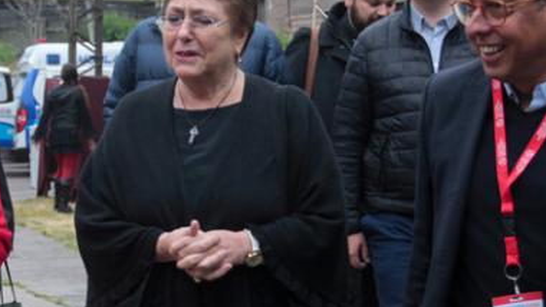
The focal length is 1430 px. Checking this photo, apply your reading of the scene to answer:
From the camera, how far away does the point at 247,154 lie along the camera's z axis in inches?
149

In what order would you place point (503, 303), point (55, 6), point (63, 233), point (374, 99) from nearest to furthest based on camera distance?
point (503, 303) → point (374, 99) → point (63, 233) → point (55, 6)

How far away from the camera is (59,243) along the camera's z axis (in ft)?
49.5

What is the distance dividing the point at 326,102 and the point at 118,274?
118 inches

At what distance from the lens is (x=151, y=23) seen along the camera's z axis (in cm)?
606

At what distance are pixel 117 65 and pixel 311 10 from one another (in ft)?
61.7

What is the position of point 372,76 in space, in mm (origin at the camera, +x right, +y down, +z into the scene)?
(398, -307, 5725)

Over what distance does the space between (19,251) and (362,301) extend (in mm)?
8405

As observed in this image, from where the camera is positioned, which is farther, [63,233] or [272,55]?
[63,233]

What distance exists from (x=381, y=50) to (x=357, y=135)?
358 mm

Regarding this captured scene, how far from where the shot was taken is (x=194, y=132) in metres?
3.86

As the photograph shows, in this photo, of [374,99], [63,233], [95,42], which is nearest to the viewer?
[374,99]

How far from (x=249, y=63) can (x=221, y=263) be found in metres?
2.46

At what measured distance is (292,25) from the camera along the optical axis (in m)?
25.6

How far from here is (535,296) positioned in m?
3.44

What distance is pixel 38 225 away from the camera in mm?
16938

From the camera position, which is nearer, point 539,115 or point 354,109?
point 539,115

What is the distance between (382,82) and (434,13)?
1.12 ft

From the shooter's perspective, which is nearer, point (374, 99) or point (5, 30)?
point (374, 99)

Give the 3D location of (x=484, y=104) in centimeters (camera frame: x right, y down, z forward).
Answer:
(54, -13, 364)

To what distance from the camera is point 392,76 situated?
18.6ft

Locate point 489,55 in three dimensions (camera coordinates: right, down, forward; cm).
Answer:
(53, -24, 352)

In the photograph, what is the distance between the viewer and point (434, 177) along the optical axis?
3770 millimetres
